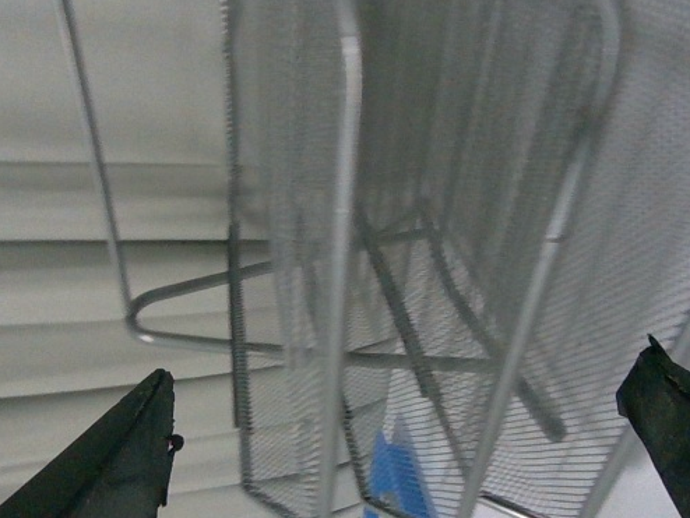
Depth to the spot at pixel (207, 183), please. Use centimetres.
49.0 centimetres.
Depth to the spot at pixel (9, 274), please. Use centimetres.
47.1 centimetres.
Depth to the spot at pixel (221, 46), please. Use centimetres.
43.1 centimetres.
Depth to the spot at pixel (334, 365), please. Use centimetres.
18.2 centimetres.
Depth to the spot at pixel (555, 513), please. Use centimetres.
26.3 centimetres.
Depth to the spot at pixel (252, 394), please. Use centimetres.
32.7 centimetres.
